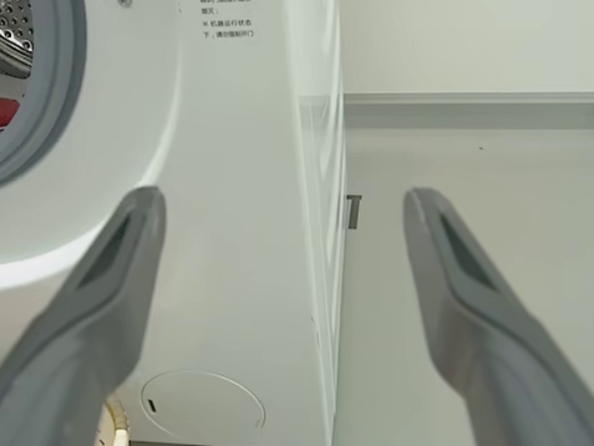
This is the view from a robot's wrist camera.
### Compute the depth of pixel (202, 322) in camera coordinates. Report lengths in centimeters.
Roughly 45.8 cm

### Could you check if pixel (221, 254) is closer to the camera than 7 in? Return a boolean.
False

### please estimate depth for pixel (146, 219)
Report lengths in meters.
Roughly 0.093 m

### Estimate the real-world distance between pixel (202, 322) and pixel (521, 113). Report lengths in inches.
Roughly 31.2 in

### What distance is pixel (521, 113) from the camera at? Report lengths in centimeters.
Roughly 105.6 cm

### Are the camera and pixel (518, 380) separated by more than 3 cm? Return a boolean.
True

